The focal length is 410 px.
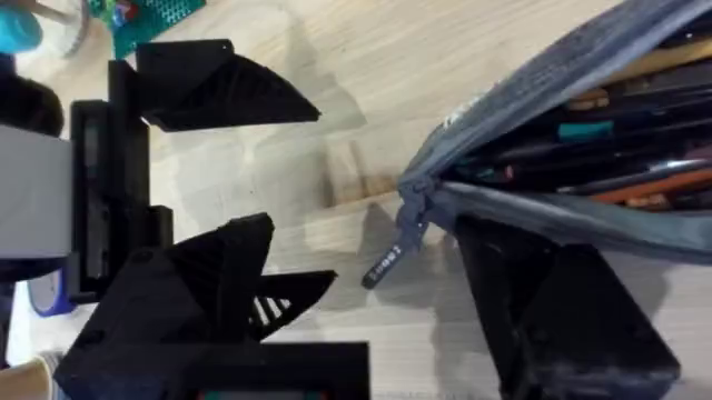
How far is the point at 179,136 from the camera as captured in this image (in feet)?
1.37

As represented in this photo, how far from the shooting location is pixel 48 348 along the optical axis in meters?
0.53

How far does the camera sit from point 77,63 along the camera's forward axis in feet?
1.76

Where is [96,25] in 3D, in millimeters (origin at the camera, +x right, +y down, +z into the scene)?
(-334, -214, 512)

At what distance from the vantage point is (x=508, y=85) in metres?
0.16

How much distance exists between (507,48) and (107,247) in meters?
0.25

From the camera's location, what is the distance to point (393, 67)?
291 mm

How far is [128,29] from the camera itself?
466 mm

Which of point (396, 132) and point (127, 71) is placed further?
point (396, 132)

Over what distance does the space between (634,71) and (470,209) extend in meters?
0.10

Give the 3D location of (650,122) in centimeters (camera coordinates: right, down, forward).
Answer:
(12.8, -3.2, 18.0)

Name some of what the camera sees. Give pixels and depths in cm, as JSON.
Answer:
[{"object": "green board", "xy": [156, 22], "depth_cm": 44.1}, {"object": "blue-grey bag", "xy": [556, 211], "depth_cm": 18.9}]

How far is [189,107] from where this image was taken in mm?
227

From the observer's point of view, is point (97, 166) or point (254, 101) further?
point (254, 101)

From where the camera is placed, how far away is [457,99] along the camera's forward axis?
0.27 meters

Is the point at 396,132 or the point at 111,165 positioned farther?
the point at 396,132

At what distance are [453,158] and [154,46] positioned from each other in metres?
0.18

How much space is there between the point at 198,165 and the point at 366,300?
0.22 meters
